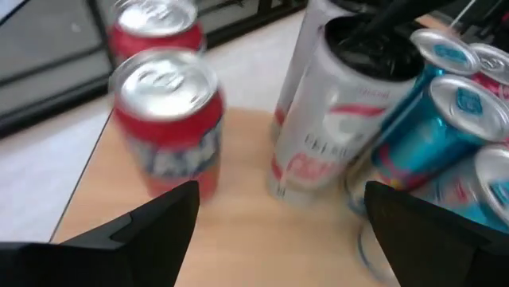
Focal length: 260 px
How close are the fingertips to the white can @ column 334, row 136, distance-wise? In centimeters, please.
I'd put it at 6.8 cm.
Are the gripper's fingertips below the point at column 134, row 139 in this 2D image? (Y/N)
Y.
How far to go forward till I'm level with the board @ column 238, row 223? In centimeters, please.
Looks like 9.1 cm.
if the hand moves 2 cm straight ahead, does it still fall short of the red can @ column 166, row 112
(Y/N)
Y
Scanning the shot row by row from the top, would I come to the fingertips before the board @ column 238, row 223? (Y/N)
Y.
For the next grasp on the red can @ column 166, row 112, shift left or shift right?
The red can @ column 166, row 112? left.
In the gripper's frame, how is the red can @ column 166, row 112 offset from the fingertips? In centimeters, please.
It's 5.6 cm left, 2.7 cm up and 3.2 cm forward in the gripper's frame.
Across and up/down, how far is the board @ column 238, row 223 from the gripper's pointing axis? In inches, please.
In the end effector's frame, pointing the fingers straight at the board @ column 238, row 223 calls for a shift of 1.1 in left and 3.3 in down.
